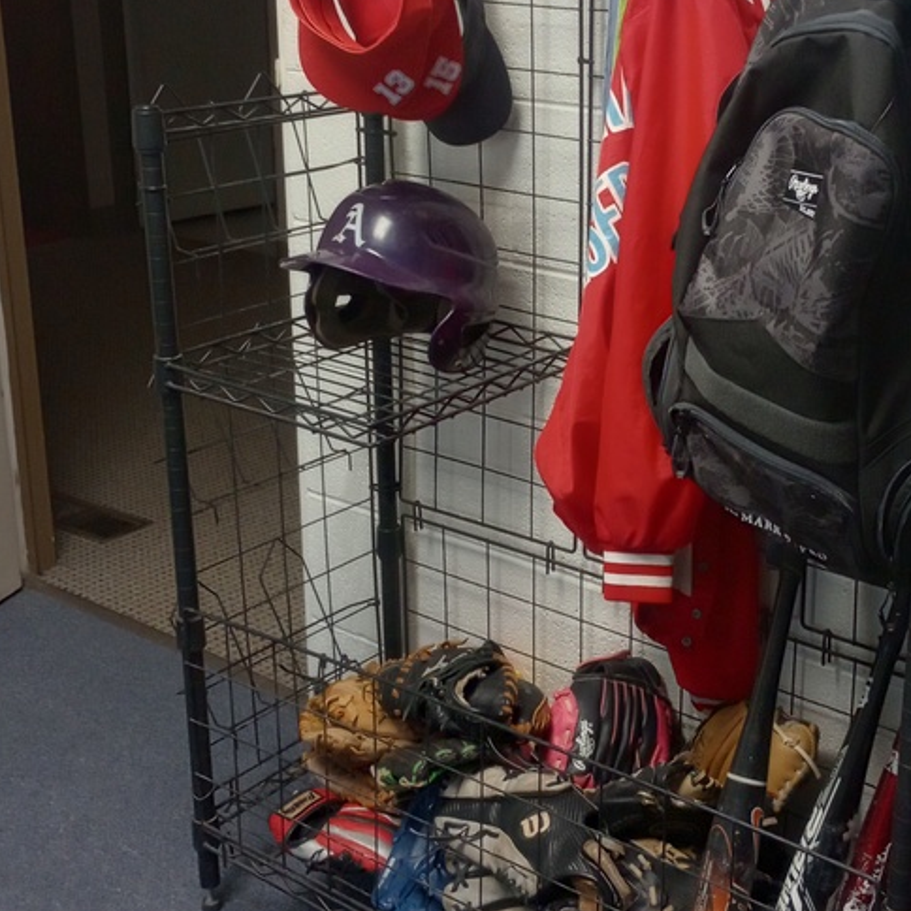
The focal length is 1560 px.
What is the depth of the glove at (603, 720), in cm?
183.4
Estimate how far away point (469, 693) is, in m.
1.830
